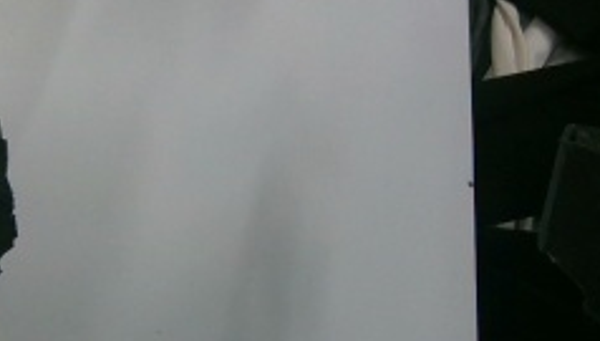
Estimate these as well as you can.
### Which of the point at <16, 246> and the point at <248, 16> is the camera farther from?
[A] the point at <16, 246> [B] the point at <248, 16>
B

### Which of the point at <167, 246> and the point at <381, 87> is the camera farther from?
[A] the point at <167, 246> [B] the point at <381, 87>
B

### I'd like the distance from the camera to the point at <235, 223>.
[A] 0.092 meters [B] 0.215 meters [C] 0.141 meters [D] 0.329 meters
B

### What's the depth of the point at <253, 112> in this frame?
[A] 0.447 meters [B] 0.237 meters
B

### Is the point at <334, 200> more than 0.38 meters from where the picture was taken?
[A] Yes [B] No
B

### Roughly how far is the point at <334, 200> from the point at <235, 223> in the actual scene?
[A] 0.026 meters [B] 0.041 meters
B

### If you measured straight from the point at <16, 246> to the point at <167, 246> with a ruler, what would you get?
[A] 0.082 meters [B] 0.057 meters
B

